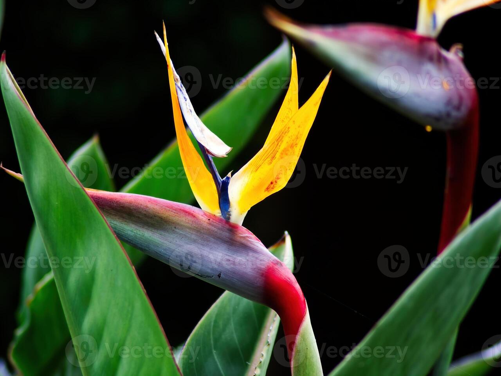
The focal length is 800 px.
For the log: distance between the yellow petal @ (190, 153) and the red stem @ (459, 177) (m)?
0.196 m

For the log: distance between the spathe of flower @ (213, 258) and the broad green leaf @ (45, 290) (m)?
0.196 m

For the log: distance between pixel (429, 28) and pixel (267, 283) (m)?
0.238 m

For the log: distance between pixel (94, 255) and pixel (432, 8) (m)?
0.290 m

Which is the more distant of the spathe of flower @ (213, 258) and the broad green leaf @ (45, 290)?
the broad green leaf

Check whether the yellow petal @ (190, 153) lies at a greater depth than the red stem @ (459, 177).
no

